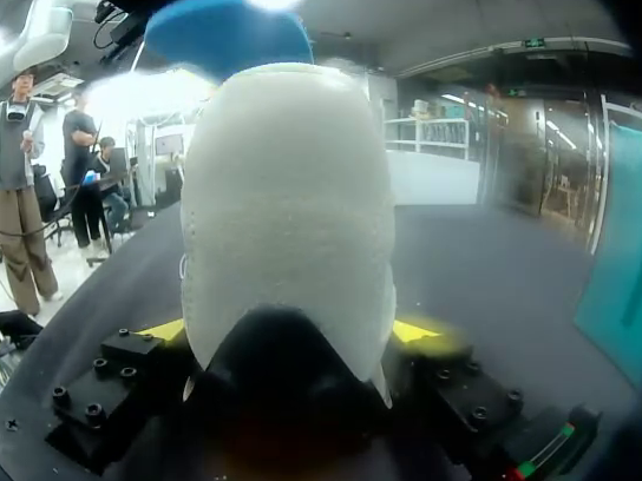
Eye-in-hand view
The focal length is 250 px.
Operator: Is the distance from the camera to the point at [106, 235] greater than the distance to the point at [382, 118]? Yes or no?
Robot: No.
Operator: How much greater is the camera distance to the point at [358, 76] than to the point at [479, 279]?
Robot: 13.1 feet.
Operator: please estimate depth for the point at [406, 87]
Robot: Maybe 14.2 feet.
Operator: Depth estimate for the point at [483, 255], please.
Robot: The point at [483, 255] sits about 0.8 feet away.
